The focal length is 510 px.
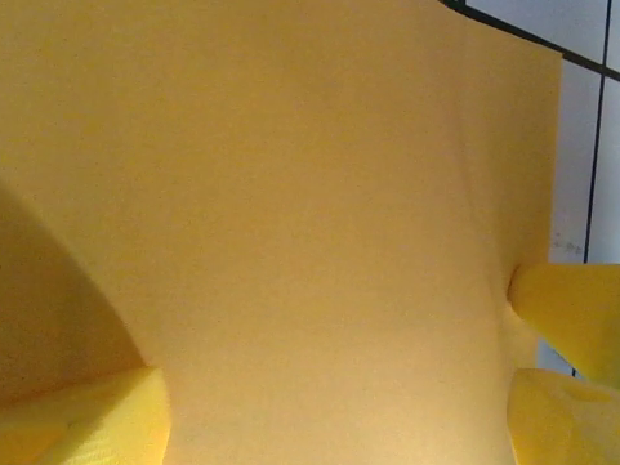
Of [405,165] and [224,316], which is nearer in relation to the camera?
[224,316]

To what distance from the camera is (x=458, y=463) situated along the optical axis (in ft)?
0.549

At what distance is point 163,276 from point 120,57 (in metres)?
0.039

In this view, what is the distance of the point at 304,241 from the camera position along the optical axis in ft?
0.377

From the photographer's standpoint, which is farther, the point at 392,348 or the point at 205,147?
the point at 392,348

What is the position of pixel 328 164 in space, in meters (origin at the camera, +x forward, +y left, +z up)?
(0.116, -0.004, 0.016)

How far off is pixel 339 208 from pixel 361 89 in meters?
0.029

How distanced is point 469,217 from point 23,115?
4.74 inches

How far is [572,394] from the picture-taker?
7.9 cm

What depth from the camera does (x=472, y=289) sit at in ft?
0.522

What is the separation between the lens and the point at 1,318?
0.080 metres

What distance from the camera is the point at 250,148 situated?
0.103 metres

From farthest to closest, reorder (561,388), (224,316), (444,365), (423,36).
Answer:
(444,365) > (423,36) > (224,316) > (561,388)

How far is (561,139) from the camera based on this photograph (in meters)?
0.185

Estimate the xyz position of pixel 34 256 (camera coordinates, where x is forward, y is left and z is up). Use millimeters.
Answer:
(82, 43, -4)

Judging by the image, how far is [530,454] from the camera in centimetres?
8.7

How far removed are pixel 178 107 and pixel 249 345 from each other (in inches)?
2.00

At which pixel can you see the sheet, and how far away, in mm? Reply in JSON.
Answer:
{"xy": [306, 152], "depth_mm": 112}
